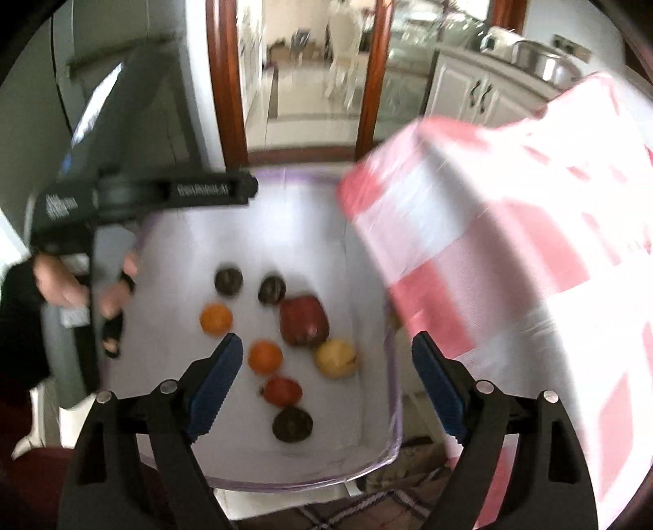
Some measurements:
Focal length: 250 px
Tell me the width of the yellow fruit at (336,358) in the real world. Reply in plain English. Somewhere near 0.047 metres.
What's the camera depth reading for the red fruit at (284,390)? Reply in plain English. Around 0.239 metres.
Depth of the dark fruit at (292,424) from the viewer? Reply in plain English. It's 0.219 metres away.
